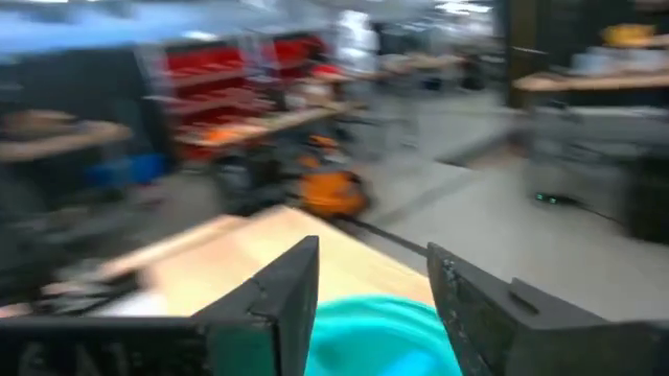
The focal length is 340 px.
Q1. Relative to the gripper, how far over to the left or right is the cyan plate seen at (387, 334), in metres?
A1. right: 0.023 m

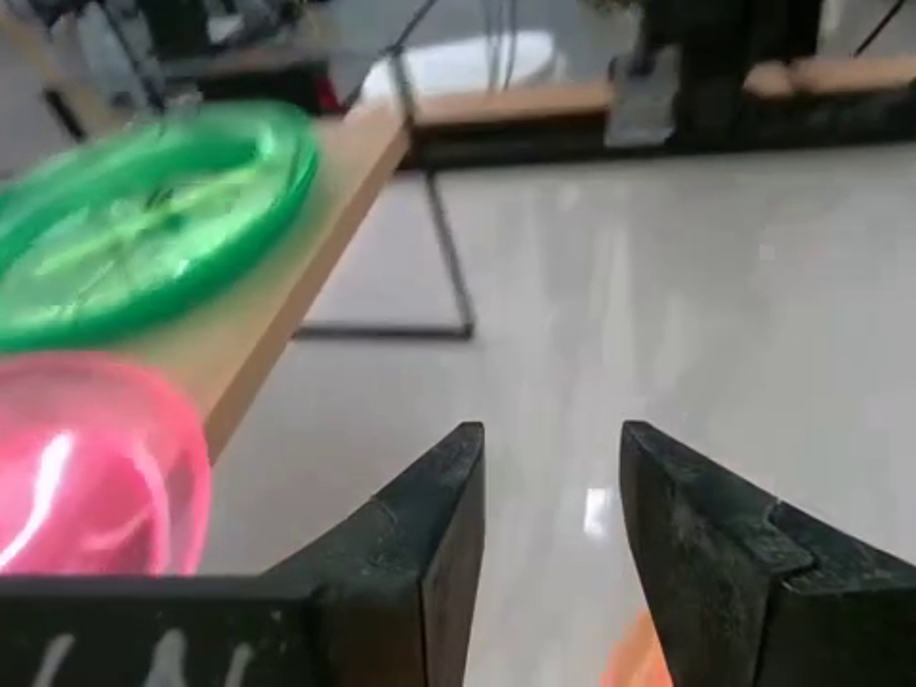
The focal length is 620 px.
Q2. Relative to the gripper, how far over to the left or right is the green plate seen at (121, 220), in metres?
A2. left: 0.164 m

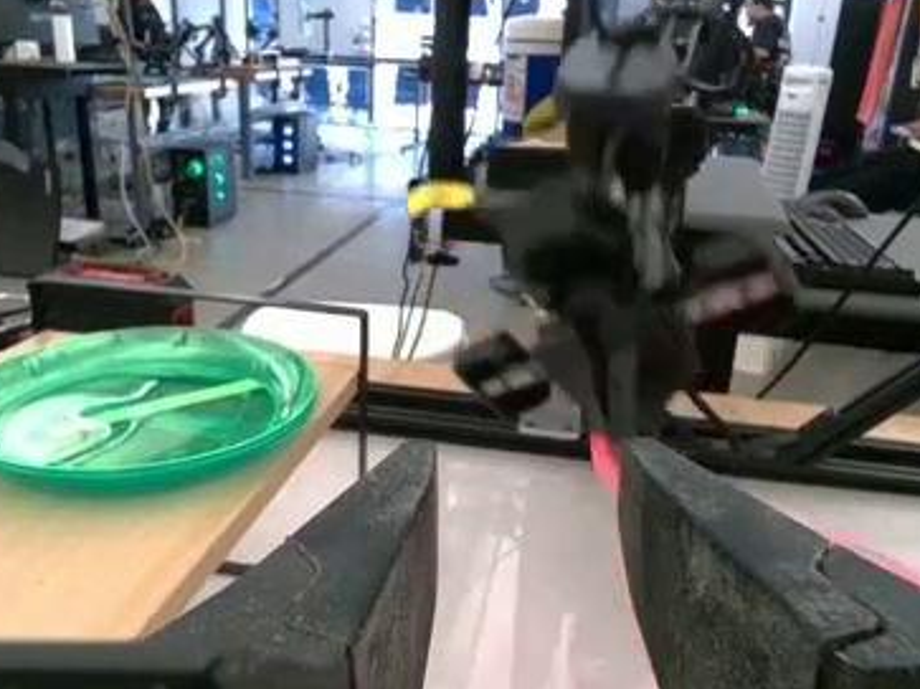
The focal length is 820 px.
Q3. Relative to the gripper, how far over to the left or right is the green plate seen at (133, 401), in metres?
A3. left: 0.160 m

